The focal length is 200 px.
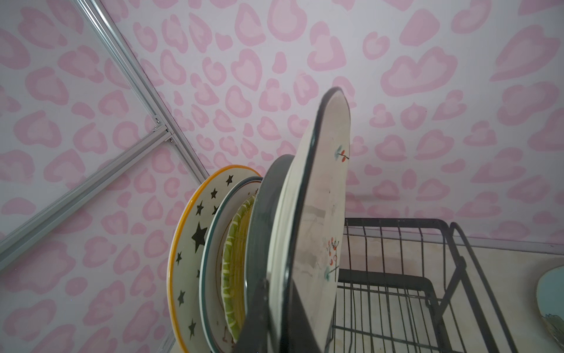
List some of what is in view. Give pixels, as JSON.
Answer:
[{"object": "dark-rimmed plate", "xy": [317, 214]}]

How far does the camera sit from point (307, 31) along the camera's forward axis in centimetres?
34.7

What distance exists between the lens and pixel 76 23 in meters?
0.42

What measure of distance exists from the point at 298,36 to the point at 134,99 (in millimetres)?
446

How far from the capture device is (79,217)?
16.54 inches

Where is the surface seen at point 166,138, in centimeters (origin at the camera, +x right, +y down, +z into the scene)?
(-30.7, -10.1, 56.4)

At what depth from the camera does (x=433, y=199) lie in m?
0.45

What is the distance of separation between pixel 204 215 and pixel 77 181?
40.9cm

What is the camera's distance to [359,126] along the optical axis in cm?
41.2

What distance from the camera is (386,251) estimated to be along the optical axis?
1.634 feet

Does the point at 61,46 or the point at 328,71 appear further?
the point at 61,46

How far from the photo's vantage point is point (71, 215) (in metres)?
0.41

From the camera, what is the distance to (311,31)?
34.5 centimetres

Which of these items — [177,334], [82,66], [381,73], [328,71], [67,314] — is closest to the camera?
[177,334]

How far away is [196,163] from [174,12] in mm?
375

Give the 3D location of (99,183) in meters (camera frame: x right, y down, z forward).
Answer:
(-0.378, 0.014, 0.426)

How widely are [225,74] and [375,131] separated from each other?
0.35 m

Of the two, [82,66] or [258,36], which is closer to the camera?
[258,36]
